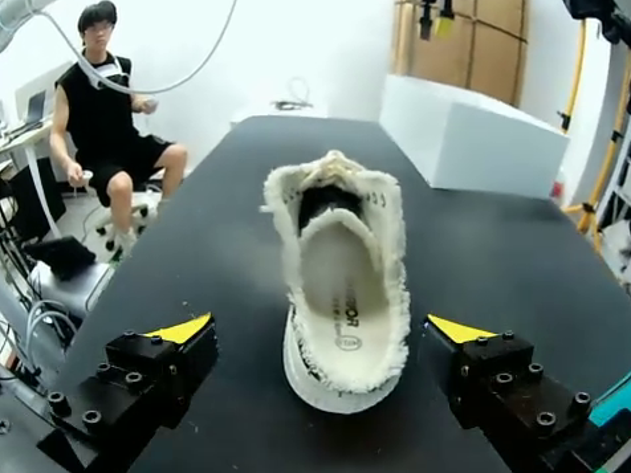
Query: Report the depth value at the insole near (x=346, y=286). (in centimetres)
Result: 21 centimetres
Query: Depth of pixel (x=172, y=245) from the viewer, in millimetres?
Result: 270 millimetres
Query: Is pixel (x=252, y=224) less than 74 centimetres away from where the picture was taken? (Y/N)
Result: Y
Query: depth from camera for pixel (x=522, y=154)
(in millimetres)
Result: 365 millimetres
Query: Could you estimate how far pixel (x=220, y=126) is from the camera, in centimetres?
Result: 152 centimetres
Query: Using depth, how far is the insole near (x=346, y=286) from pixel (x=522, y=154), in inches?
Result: 16 inches
